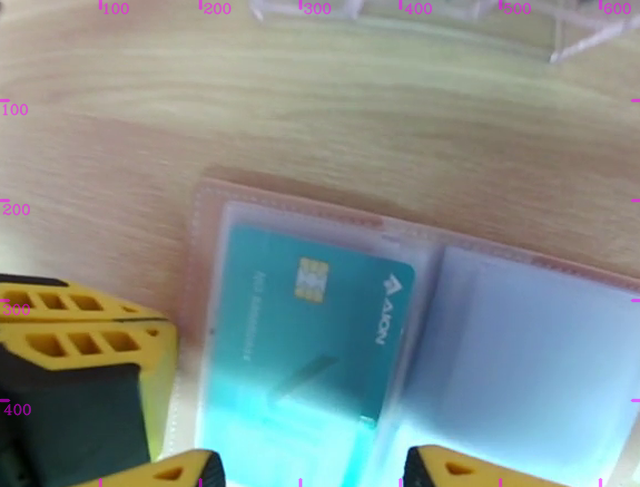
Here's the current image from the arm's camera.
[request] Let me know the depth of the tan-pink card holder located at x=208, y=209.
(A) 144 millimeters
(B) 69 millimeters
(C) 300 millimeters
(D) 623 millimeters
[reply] (A)
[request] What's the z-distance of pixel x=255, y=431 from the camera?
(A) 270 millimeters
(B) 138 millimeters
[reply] (B)
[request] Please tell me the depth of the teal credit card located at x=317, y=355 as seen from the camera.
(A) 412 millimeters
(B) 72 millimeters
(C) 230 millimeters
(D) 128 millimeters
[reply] (D)
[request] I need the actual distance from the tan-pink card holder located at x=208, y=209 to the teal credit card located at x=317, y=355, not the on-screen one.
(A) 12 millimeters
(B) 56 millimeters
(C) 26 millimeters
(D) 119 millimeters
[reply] (B)
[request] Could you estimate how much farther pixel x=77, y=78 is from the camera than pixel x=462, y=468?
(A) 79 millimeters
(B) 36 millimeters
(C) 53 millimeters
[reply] (A)
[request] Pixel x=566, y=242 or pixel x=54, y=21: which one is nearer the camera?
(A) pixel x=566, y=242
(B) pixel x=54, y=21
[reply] (A)
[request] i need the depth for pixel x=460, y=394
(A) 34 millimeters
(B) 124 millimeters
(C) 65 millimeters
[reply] (B)
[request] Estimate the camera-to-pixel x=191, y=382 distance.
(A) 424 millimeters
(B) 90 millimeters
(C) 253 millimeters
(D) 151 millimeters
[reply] (D)
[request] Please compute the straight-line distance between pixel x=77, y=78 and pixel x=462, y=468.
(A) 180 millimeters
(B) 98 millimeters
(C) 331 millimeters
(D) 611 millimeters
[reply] (A)
